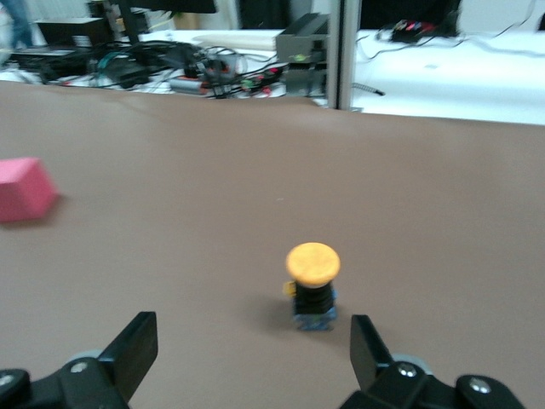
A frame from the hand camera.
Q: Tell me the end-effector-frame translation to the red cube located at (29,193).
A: 30.3 centimetres left, then 5.8 centimetres up, then 25.7 centimetres forward.
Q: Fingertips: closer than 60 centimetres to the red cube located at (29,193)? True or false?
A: True.
